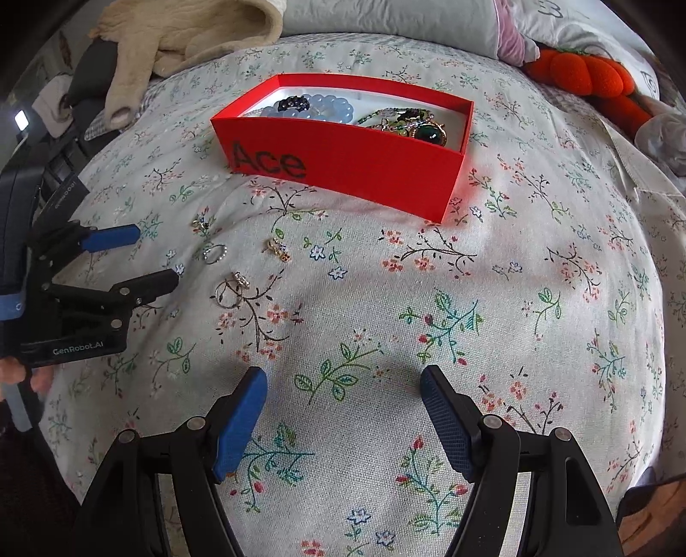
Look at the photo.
How far off is the point at 488,97 from whoever took this picture (cm)? Reply in plain English.
Answer: The point at 488,97 sits 25.2 cm from the camera.
Which of the point at 205,427 or the point at 256,457 is the shorter distance from the camera? Reply in plain English.
Answer: Between the point at 256,457 and the point at 205,427, the nearer to the camera turns out to be the point at 205,427.
What is the distance between the camera and the point at 419,146 (cm)? Reply in plain English.
Answer: The z-distance from the camera to the point at 419,146 is 11.4 cm.
So is the point at 441,502 further from the camera than 6 cm, would you say?
Answer: yes
How far off is the point at 223,405 from whoever took this picture (cm)? Reply in plain English.
Answer: The depth of the point at 223,405 is 8.3 cm.
